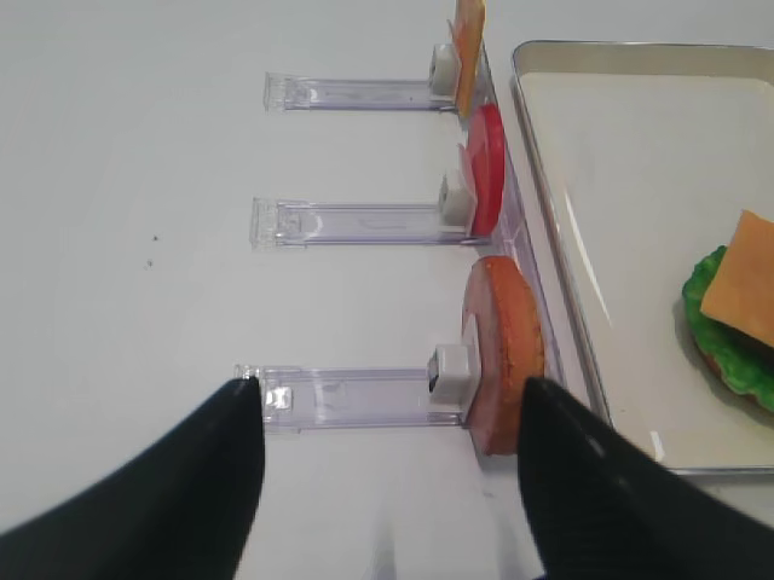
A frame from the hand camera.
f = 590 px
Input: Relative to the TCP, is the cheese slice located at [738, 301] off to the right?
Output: yes
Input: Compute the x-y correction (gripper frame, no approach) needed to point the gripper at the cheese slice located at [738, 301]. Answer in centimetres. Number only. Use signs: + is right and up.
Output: 19.3, -6.9
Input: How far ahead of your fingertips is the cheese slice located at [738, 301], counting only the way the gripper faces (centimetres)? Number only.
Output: 19.4
